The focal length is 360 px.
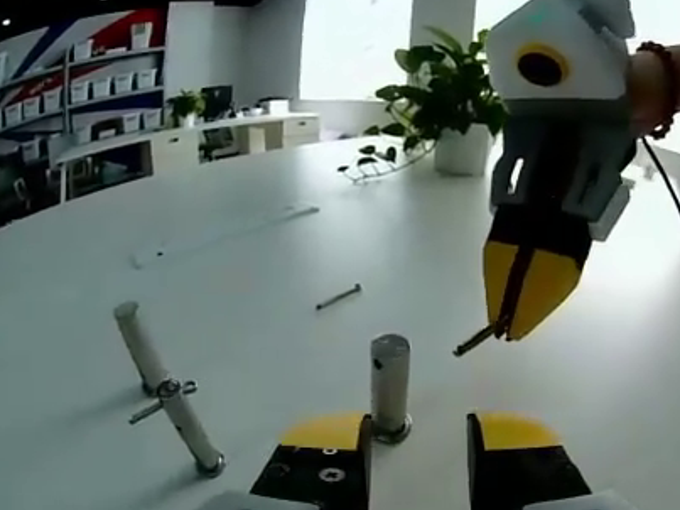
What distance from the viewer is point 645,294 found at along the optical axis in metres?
0.293

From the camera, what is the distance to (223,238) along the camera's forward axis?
18.22 inches

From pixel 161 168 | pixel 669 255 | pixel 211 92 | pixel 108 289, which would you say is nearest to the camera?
pixel 108 289

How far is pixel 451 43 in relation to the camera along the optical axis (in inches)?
26.74

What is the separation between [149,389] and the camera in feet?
0.700

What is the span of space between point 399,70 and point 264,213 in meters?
3.023

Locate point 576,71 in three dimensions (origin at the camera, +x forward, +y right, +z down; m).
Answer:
(0.122, 0.104, -0.087)

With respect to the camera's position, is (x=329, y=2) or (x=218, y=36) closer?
(x=329, y=2)

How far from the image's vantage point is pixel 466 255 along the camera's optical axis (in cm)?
39.8

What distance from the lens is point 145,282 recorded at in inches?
14.09

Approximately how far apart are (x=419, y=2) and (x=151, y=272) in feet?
10.101

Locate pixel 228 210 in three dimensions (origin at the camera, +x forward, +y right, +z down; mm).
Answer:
(575, -188, -73)

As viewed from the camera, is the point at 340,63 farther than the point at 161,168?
Yes

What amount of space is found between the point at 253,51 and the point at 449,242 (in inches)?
224.17

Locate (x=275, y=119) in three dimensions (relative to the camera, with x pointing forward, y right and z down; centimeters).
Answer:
(323.0, -65.5, -128.6)

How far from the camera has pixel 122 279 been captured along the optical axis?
1.200ft

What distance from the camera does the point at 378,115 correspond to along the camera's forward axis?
3.313m

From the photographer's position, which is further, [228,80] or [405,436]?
[228,80]

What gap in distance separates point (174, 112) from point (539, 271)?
3.564 metres

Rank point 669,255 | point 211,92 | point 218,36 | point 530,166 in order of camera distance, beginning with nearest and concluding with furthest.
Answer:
point 530,166 < point 669,255 < point 211,92 < point 218,36

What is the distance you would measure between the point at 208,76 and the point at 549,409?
229.58 inches

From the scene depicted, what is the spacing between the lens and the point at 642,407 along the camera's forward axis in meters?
0.165

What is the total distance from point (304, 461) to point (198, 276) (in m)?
0.330
